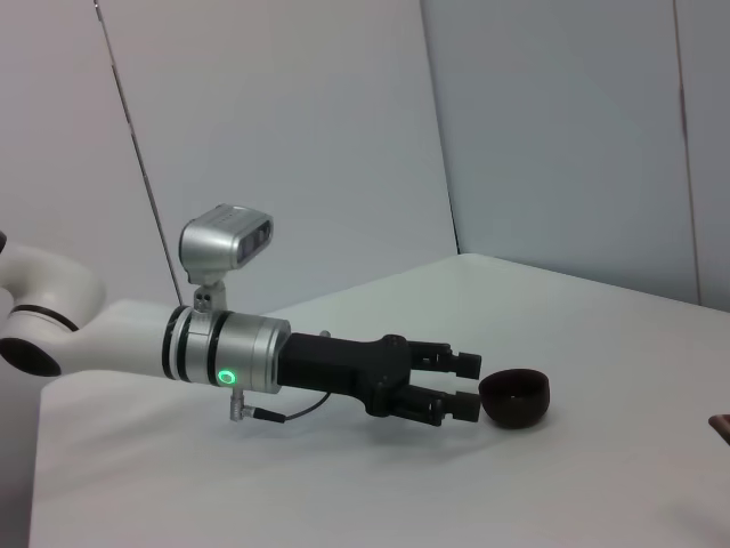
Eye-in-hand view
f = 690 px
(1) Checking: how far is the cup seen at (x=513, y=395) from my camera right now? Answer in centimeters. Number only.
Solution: 52.7
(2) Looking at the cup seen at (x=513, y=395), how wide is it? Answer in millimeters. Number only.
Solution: 48
